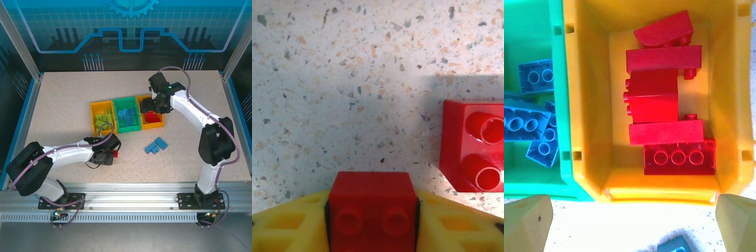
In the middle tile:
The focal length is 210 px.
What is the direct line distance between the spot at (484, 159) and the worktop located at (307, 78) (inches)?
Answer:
About 2.9 inches.
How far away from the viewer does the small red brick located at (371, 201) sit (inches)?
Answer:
I'd estimate 2.9 inches.
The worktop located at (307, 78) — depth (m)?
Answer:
Roughly 0.082 metres.
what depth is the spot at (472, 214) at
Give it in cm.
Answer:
Roughly 6.8 centimetres from the viewpoint.
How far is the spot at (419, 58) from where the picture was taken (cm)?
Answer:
8.1 centimetres from the camera.
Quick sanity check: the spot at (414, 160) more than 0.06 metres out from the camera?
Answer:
Yep.
